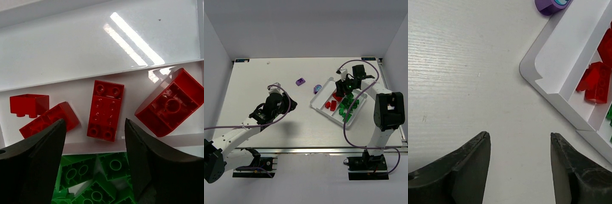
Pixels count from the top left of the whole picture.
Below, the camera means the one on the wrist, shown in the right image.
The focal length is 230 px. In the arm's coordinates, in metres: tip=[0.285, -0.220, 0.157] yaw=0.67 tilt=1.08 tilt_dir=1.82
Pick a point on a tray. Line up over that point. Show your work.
Tray: pixel (572, 44)
Where the gripper would land: (447, 131)
Gap right in the picture: about 0.195 m
Gap up in the picture: about 0.139 m
Picture right, in the arm's axes = (cos(yaw), sin(yaw)) = (cos(0.67), sin(0.67)) = (0.784, 0.621)
Picture up, in the arm's axes = (-sin(yaw), cos(yaw)) = (-0.621, 0.784)
Move = gap right * picture right + gap up * picture up = 0.195 * (0.784, 0.621) + 0.139 * (-0.621, 0.784) = (0.067, 0.230) m
Target = tip + move = (0.285, -0.220) + (0.067, 0.230) = (0.352, 0.010) m
Distance to move = sqrt(0.067^2 + 0.230^2) = 0.240 m
Already lined up (within 0.02 m)? 0.240 >= 0.02, so no
